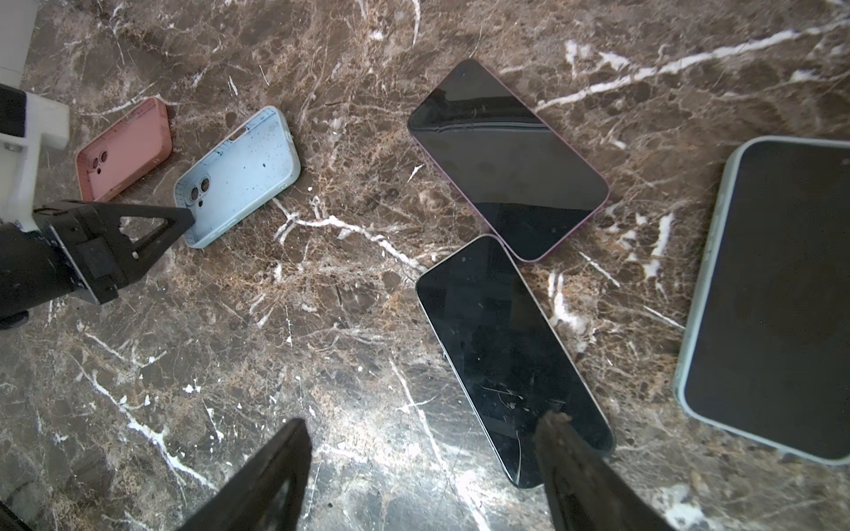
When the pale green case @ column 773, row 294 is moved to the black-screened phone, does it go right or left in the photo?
left
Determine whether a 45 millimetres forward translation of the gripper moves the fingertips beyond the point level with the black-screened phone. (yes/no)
no
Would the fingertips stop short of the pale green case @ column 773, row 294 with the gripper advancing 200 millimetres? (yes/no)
no
